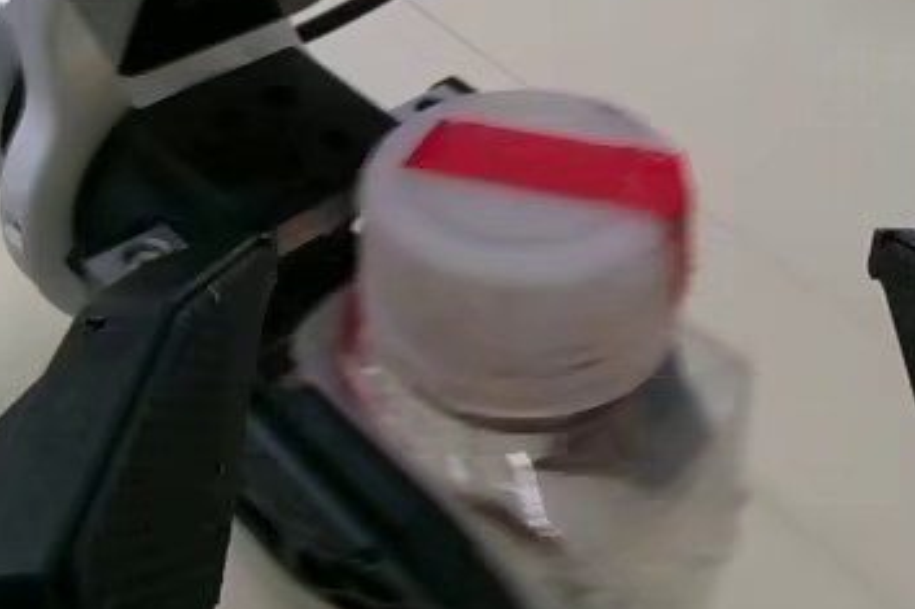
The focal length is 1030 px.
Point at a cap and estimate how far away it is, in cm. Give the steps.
Location: (522, 244)
Opposite edges: (361, 255), (688, 255)
Apparent span = 688 - 361 = 327 px
Actual span: about 3.7 cm
Distance from the camera = focal length * actual span / apparent span = 1030 * 3.7 / 327 = 11.7 cm
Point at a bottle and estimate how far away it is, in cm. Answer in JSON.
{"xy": [511, 348], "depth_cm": 11.0}
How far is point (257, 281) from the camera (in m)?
0.096
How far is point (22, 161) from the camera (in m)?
0.175
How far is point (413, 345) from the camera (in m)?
0.115
